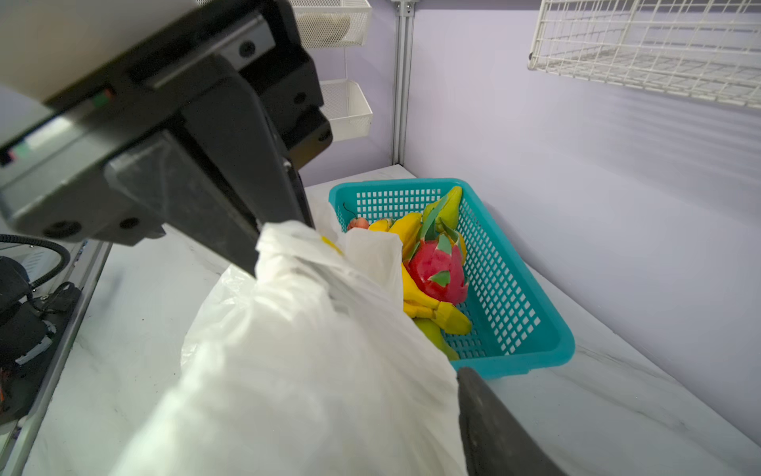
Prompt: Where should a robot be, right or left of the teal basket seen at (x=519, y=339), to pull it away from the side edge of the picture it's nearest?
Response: left

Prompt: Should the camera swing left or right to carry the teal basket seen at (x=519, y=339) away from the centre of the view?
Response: left

